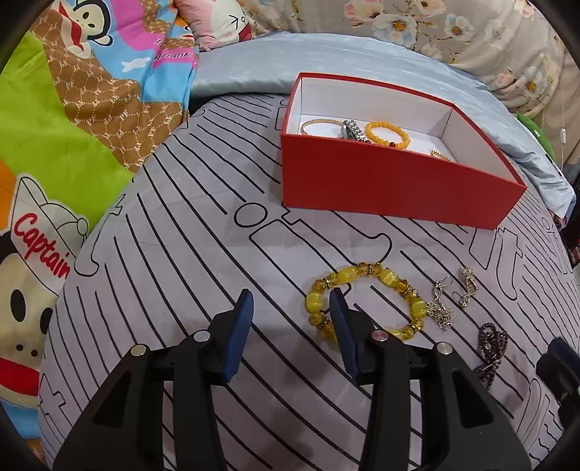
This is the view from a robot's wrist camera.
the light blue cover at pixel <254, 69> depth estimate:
32.4cm
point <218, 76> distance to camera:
30.7cm
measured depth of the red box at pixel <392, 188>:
14.8cm
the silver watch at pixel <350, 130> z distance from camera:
22.5cm
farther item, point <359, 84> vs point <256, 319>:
Point <359, 84>
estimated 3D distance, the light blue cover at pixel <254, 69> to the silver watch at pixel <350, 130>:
25.2cm
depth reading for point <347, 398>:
10.0cm
